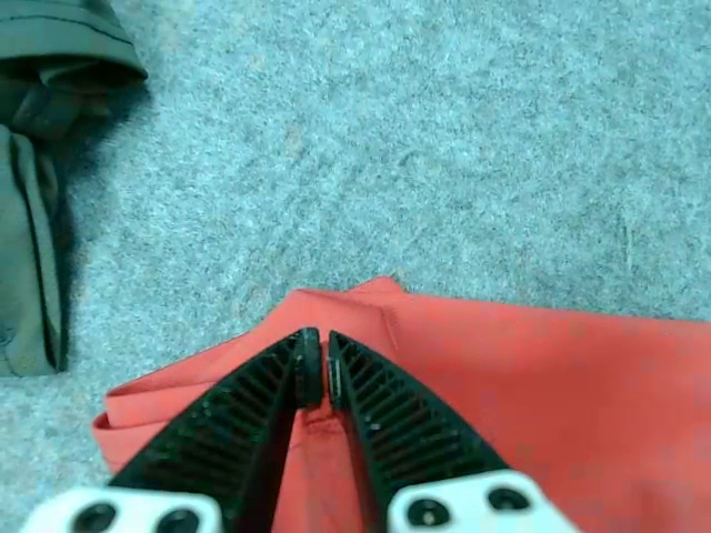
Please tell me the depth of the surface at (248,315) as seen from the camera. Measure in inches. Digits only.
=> 7.3
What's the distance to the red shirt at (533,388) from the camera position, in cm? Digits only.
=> 16.9
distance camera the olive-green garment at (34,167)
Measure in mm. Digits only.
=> 164
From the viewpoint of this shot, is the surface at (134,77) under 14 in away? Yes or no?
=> Yes
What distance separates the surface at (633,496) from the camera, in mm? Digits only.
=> 163
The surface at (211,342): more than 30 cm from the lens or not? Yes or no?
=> No
